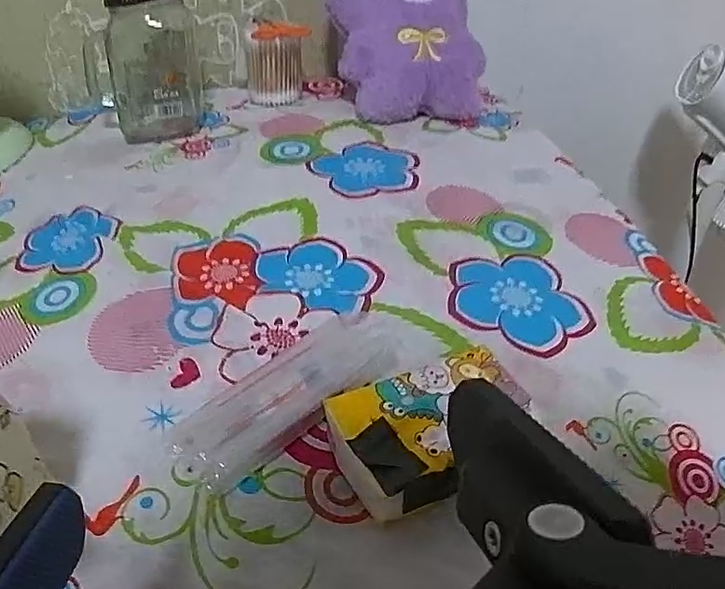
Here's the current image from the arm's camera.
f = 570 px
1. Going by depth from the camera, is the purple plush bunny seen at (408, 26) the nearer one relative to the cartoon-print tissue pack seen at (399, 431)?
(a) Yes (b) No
b
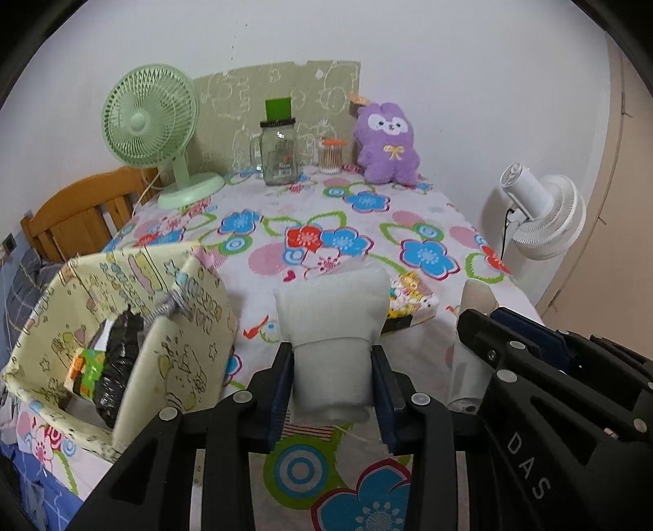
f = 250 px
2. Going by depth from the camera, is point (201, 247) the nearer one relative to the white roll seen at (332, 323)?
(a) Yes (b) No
b
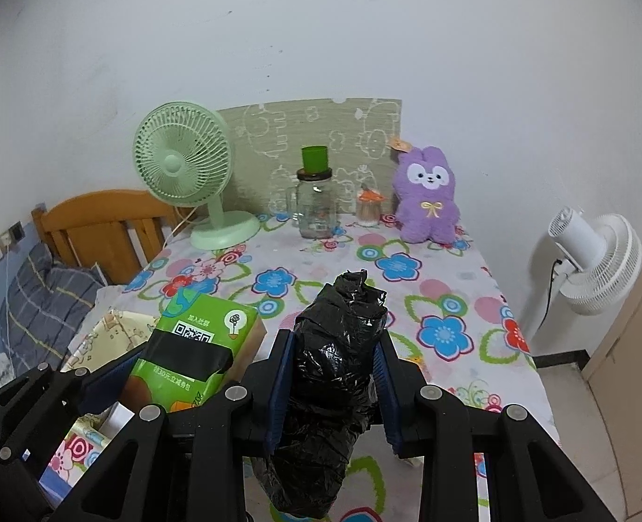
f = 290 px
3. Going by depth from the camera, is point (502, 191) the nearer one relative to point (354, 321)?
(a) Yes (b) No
b
